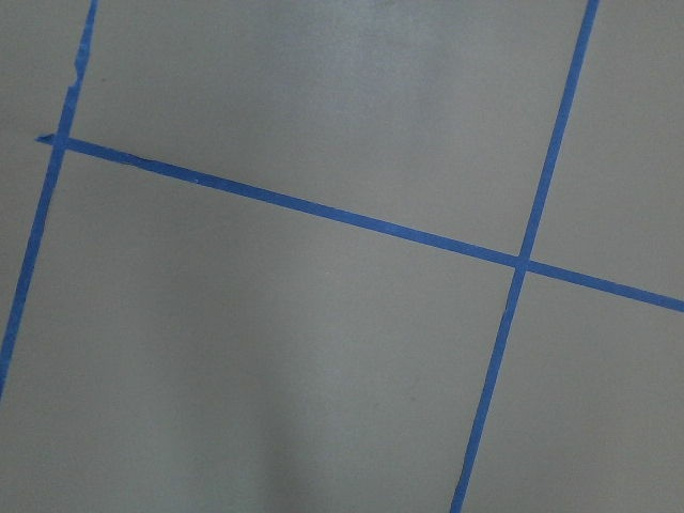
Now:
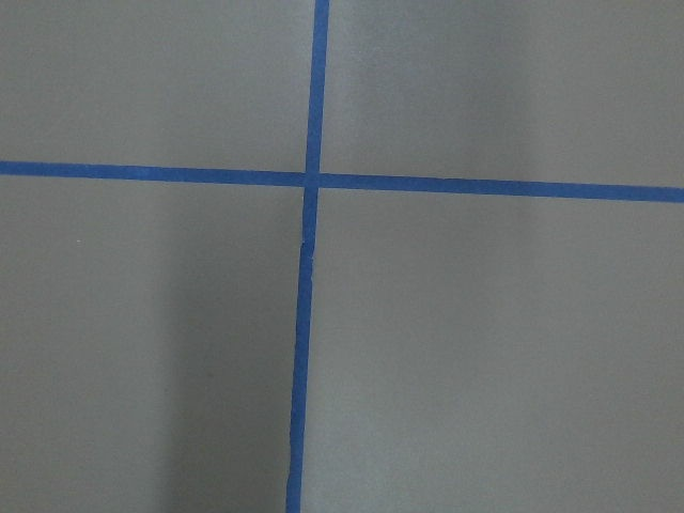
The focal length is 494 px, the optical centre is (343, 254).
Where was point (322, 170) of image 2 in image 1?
[532, 258]
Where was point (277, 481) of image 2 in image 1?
[444, 487]
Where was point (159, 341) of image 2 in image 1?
[374, 365]
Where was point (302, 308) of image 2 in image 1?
[490, 360]
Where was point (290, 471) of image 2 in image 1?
[455, 481]
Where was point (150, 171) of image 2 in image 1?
[393, 227]
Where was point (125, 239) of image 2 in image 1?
[362, 279]
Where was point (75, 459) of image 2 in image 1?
[286, 447]
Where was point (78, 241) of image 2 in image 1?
[322, 272]
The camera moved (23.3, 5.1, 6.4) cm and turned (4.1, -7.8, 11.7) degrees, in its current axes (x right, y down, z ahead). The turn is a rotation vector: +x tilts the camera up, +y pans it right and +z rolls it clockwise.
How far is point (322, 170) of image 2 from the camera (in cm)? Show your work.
In image 1: (532, 258)
Lens distortion: small
Corrected for the turn = (532, 258) rotated by (-4.1, 7.8, -11.7) degrees = (614, 246)
Disparity in x = 614 - 322 = 292 px
Pixels from centre = 614 - 343 = 271 px
Depth = (focal length × move right - pixels from centre × move ahead) / disparity = (494 × 23.3 - 271 × 6.4) / 292 = (11510.2 - 1734.4) / 292 = 9775.8 / 292 = 33.5 cm
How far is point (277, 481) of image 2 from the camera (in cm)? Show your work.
In image 1: (444, 487)
Lens distortion: small
Corrected for the turn = (444, 487) rotated by (-4.1, 7.8, -11.7) degrees = (575, 509)
Disparity in x = 575 - 277 = 298 px
Pixels from centre = 575 - 343 = 232 px
Depth = (focal length × move right - pixels from centre × move ahead) / disparity = (494 × 23.3 - 232 × 6.4) / 298 = (11510.2 - 1484.8) / 298 = 10025.4 / 298 = 33.6 cm
